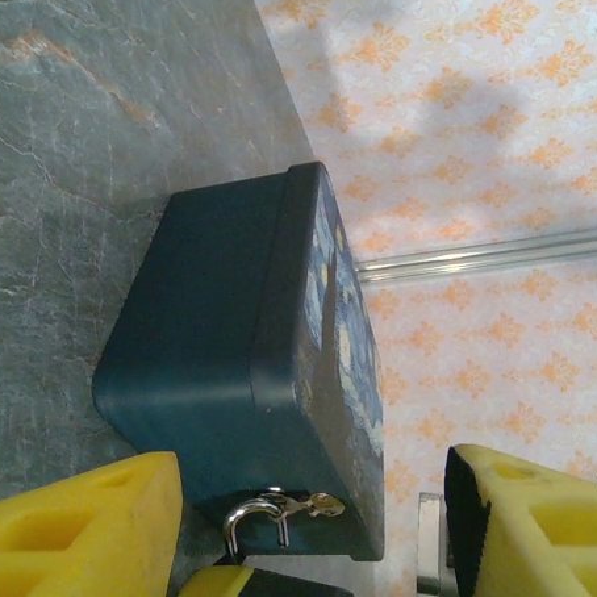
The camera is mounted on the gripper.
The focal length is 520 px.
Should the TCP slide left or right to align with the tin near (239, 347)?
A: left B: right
A
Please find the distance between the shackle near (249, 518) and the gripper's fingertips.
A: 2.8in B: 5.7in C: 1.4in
B
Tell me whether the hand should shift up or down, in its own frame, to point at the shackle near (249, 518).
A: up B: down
B
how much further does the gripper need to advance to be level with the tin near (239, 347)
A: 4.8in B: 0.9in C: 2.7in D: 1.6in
C
